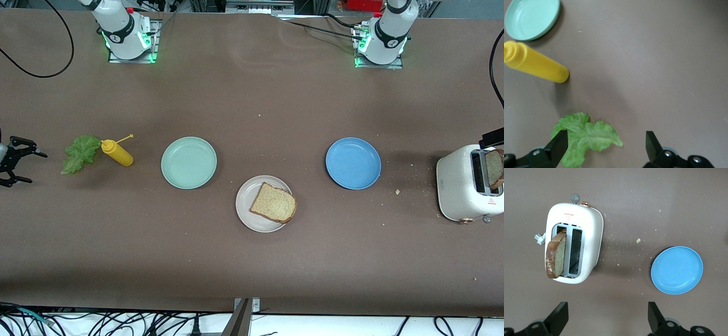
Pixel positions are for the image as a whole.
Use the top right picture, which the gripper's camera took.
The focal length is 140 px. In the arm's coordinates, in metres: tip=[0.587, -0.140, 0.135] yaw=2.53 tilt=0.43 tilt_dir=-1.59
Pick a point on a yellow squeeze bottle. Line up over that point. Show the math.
Yellow squeeze bottle: pixel (537, 64)
Going straight down, the gripper lands at: (627, 126)
Gap right in the picture ≈ -0.153 m
Gap up in the picture ≈ 0.120 m
Picture right, in the arm's axes = (cos(yaw), sin(yaw)) = (cos(2.53), sin(2.53)) = (-0.819, 0.574)
Picture up, in the arm's axes = (-sin(yaw), cos(yaw)) = (-0.574, -0.819)
Move = gap right * picture right + gap up * picture up = -0.153 * (-0.819, 0.574) + 0.120 * (-0.574, -0.819) = (0.056, -0.186) m
New position = tip + move = (0.587, -0.140) + (0.056, -0.186) = (0.643, -0.326) m
Length of the move = sqrt(0.056^2 + (-0.186)^2) = 0.194 m
Lined up before moving (within 0.02 m)? 0.194 >= 0.02, so no
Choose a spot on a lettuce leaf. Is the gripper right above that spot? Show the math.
Lettuce leaf: pixel (586, 138)
Going straight down, the gripper lands at: (627, 126)
Gap right in the picture ≈ -0.088 m
Gap up in the picture ≈ -0.025 m
Picture right, in the arm's axes = (cos(yaw), sin(yaw)) = (cos(2.53), sin(2.53)) = (-0.819, 0.574)
Picture up, in the arm's axes = (-sin(yaw), cos(yaw)) = (-0.574, -0.819)
Move = gap right * picture right + gap up * picture up = -0.088 * (-0.819, 0.574) + (-0.025) * (-0.574, -0.819) = (0.086, -0.030) m
New position = tip + move = (0.587, -0.140) + (0.086, -0.030) = (0.673, -0.170) m
Length of the move = sqrt(0.086^2 + (-0.030)^2) = 0.091 m
Lined up (within 0.02 m)? 0.091 >= 0.02, so no
